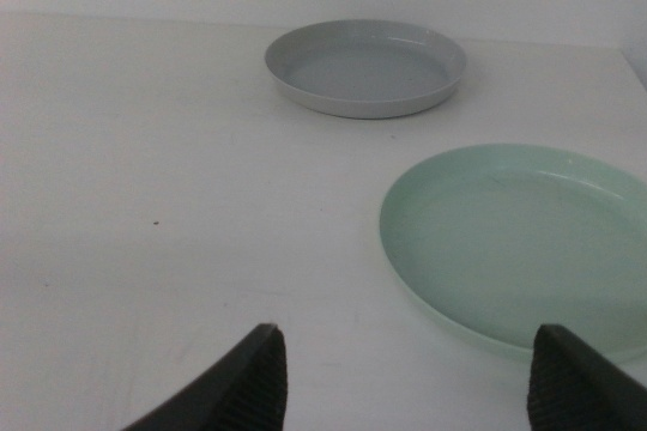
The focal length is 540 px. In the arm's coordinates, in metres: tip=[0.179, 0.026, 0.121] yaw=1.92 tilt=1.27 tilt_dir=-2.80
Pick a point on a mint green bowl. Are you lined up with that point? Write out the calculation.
Mint green bowl: pixel (533, 240)
Spot straight below the gripper: below the image
Gap right in the image: about 0.089 m
Gap up in the image: about 0.187 m
Image right, in the arm's axes = (cos(yaw), sin(yaw)) = (cos(1.92), sin(1.92)) = (-0.342, 0.940)
Image up, in the arm's axes = (-sin(yaw), cos(yaw)) = (-0.940, -0.342)
Move = gap right * image right + gap up * image up = 0.089 * (-0.342, 0.940) + 0.187 * (-0.940, -0.342) = (-0.206, 0.020) m
Target = tip + move = (0.179, 0.026) + (-0.206, 0.020) = (-0.027, 0.046) m
Length of the move = sqrt((-0.206)^2 + 0.020^2) = 0.207 m
Lined up (within 0.02 m)? 0.207 >= 0.02, so no
